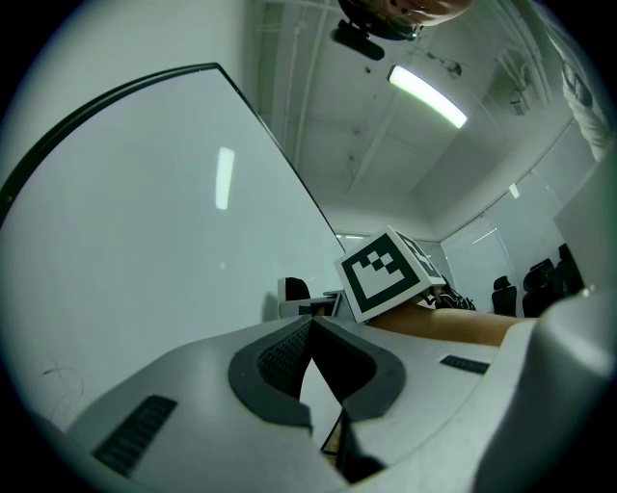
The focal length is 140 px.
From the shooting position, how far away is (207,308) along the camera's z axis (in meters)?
0.132

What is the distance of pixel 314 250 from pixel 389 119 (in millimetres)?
2388

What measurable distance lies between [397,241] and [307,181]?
281.4cm

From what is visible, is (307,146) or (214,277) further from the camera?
(307,146)

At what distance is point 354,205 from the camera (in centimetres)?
256.0

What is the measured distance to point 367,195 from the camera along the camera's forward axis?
2.715 metres

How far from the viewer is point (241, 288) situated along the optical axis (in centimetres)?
18.4

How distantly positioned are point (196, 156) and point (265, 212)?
0.155 m

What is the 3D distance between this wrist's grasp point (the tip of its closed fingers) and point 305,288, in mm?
132

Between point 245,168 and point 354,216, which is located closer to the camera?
point 245,168

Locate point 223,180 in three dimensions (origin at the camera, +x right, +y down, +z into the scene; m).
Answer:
(-0.129, -0.097, 0.189)

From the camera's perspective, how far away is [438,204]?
248.1 centimetres

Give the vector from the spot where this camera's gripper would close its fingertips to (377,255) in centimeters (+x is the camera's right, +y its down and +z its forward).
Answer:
(4.9, -4.5, 0.5)

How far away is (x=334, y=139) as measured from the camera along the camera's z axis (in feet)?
6.584

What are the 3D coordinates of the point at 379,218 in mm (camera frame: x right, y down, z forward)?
(1292, -502, 2513)

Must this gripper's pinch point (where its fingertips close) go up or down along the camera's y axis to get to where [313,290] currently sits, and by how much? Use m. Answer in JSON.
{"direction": "down", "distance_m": 0.079}

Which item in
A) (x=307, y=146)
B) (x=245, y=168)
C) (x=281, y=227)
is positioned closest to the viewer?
(x=245, y=168)

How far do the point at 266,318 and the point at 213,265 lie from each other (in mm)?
119

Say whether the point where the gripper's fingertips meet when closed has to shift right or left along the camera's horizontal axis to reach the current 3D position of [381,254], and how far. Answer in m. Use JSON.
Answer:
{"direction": "right", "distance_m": 0.052}

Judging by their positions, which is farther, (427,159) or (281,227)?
(427,159)

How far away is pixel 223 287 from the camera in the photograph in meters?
0.158

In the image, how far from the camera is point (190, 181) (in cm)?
13.9

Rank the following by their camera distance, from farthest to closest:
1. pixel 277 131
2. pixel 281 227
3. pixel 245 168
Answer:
pixel 277 131
pixel 281 227
pixel 245 168

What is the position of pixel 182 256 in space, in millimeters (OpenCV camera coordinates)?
(-129, 12, 121)

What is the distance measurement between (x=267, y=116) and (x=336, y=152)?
126.1 cm

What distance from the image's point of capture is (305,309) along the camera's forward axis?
0.166 m

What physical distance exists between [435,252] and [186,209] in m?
3.530
